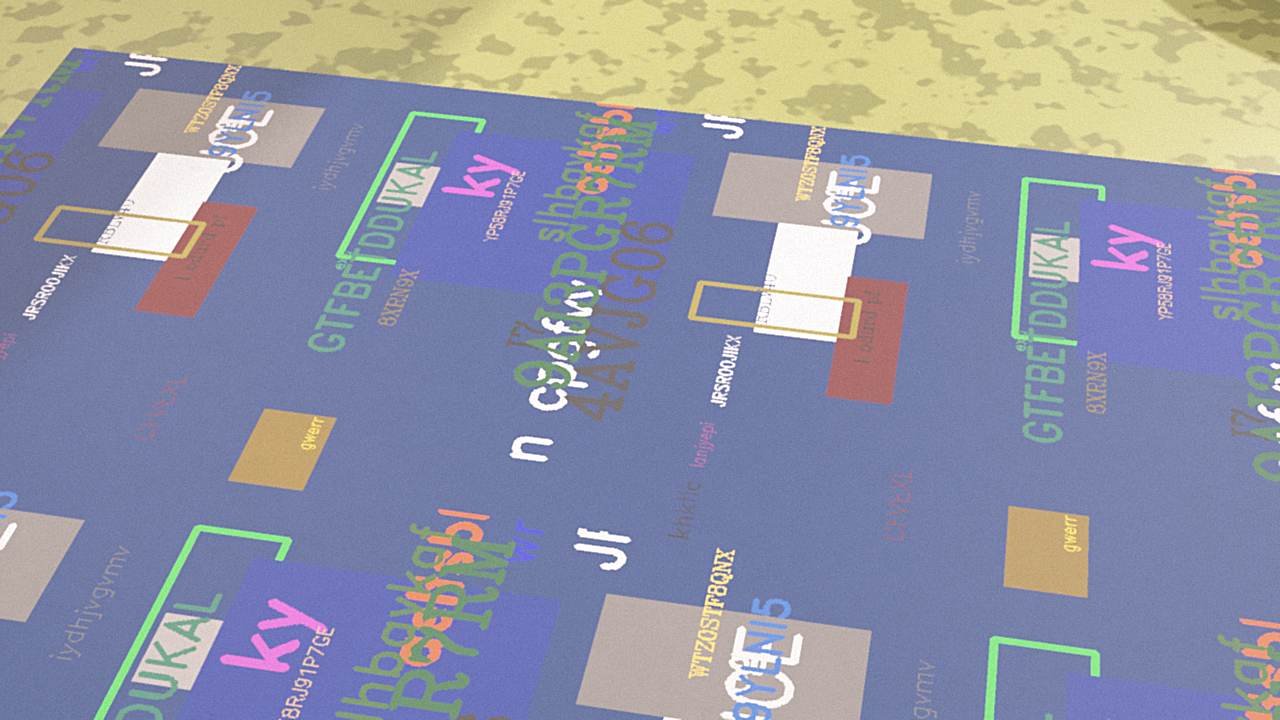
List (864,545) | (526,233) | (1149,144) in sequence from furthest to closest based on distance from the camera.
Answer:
(1149,144), (526,233), (864,545)

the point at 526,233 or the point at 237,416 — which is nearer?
the point at 237,416

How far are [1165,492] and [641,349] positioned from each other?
6.7cm

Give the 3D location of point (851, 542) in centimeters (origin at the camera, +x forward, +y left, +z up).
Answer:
(22.6, -2.4, -2.1)

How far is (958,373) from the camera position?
0.819 ft

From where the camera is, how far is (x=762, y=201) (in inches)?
10.98

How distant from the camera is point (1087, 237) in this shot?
273mm

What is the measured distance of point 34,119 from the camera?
29.4 cm

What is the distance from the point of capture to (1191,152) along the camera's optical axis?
319 mm

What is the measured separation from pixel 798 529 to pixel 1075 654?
3.4 centimetres

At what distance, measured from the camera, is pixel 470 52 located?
0.342m

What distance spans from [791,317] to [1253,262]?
0.064 metres

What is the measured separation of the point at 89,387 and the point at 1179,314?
0.139m

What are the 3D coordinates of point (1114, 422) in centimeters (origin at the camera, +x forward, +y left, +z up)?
(24.3, -5.8, -0.8)

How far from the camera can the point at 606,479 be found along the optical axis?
0.768 ft

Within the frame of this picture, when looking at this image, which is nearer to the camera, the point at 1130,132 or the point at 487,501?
the point at 487,501

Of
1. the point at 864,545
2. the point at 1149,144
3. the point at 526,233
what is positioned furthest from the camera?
the point at 1149,144

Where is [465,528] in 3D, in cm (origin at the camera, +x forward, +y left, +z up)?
(22.7, 2.0, -1.9)

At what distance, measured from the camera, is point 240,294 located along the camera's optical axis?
0.261 meters

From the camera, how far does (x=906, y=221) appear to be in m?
0.275

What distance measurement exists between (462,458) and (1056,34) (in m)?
0.161
